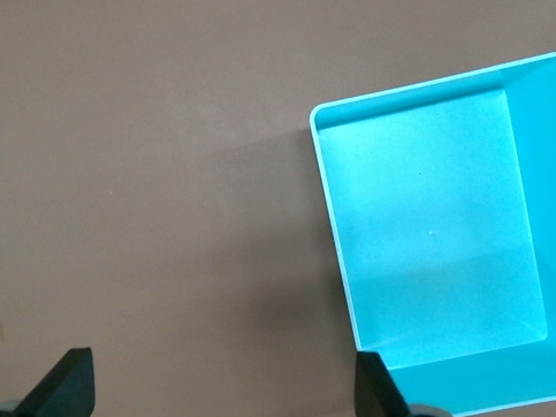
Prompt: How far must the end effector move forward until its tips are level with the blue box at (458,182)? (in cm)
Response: 34.7 centimeters

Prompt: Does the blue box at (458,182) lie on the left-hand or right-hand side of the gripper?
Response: right

